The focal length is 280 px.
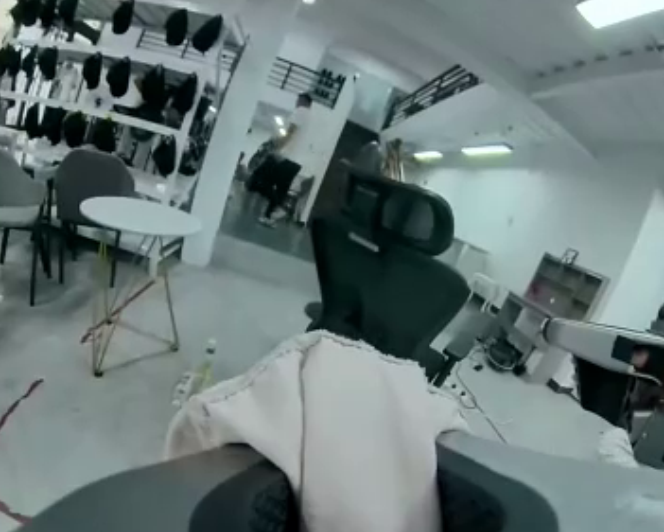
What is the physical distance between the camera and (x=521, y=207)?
3601mm

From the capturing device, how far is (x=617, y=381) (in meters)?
0.183

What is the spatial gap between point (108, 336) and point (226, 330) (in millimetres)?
679

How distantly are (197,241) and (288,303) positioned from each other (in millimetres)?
963

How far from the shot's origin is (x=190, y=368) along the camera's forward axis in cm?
132.6

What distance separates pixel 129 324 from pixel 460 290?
1.660 m

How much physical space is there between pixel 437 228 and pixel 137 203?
4.259 ft

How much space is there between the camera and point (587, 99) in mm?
1948

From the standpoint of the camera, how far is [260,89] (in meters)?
2.116

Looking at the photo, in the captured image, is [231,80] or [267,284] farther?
[267,284]

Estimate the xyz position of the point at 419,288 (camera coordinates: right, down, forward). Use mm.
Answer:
(204, 53, 651)

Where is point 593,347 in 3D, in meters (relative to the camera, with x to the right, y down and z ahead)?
(0.225, 0.071, 0.184)

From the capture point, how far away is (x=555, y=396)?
7.320ft

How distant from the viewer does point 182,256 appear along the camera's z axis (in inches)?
95.70

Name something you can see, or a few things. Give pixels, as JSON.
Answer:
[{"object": "cloth", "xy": [341, 442]}]

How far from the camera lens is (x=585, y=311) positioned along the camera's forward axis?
7.530 ft

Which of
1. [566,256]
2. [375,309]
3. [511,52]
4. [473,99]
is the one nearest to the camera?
[375,309]

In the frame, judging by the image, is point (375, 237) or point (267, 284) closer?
point (375, 237)
